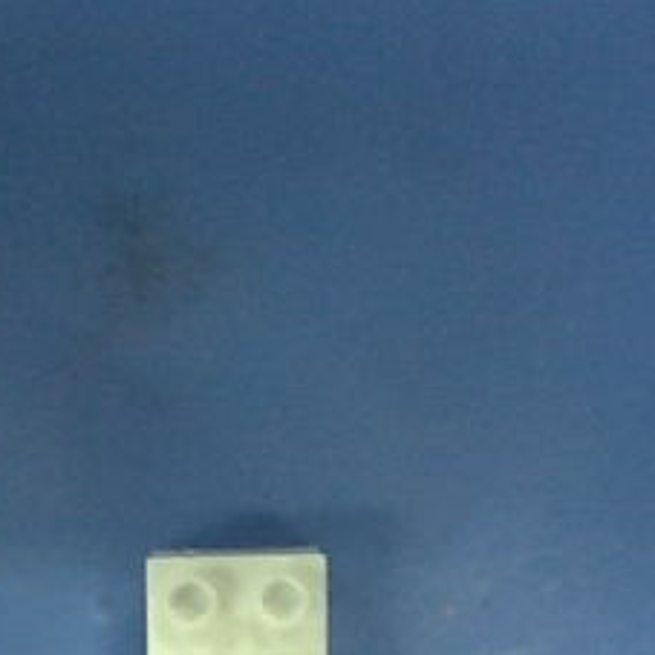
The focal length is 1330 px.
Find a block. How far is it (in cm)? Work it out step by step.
Location: (235, 616)
Opposite edges: (148, 643), (327, 643)
Size in the image = 327 - 148 = 179 px
Actual size ≈ 3.7 cm
Depth = focal length × actual size / size in the image = 1330 × 3.7 / 179 = 27.5 cm
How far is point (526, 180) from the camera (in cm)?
29.3
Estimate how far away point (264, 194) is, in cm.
29.3
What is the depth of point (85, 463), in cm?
29.6
